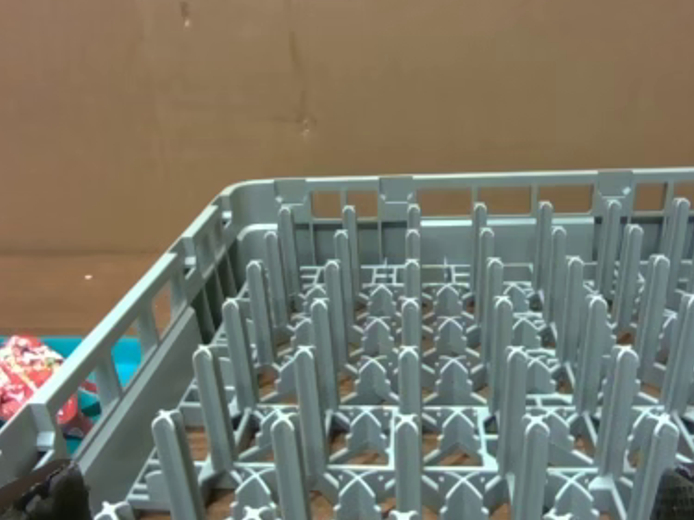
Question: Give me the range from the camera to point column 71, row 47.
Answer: 23.5 in

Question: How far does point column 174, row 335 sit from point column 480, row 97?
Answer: 13.8 in

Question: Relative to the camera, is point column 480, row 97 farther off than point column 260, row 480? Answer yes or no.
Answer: yes

